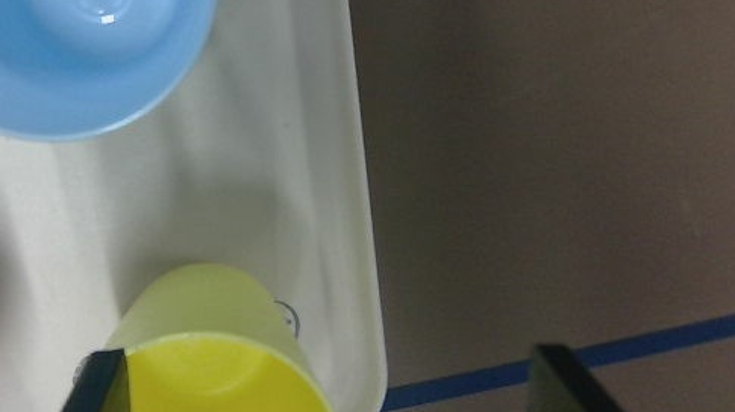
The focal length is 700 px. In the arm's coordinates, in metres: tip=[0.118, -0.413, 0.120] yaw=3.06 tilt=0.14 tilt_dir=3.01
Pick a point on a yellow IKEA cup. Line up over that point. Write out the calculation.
Yellow IKEA cup: pixel (228, 400)
Where the gripper would land: (267, 235)
Error right in the image ≈ -0.018 m
Error up in the image ≈ -0.056 m
Image right, in the arm's axes = (cos(yaw), sin(yaw)) = (cos(3.06), sin(3.06)) = (-0.997, 0.082)
Image up, in the arm's axes = (-sin(yaw), cos(yaw)) = (-0.082, -0.997)
Move = error right × image right + error up × image up = -0.018 × (-0.997, 0.082) + (-0.056) × (-0.082, -0.997) = (0.023, 0.054) m
New position = tip + move = (0.118, -0.413) + (0.023, 0.054) = (0.141, -0.359) m
Length of the move = √(0.023² + 0.054²) = 0.059 m
Lined up before moving (within 0.02 m)? 0.059 ≥ 0.02, so no
